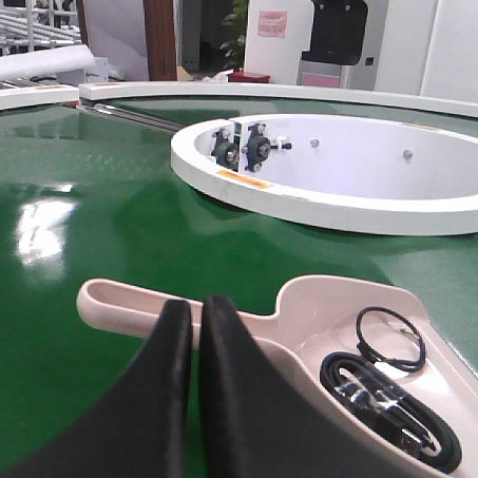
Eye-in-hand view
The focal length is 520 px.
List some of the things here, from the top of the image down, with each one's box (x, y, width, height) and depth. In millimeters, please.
1. black cable loop: [356, 306, 70, 68]; 396 mm
2. black cable loop: [320, 351, 142, 122]; 333 mm

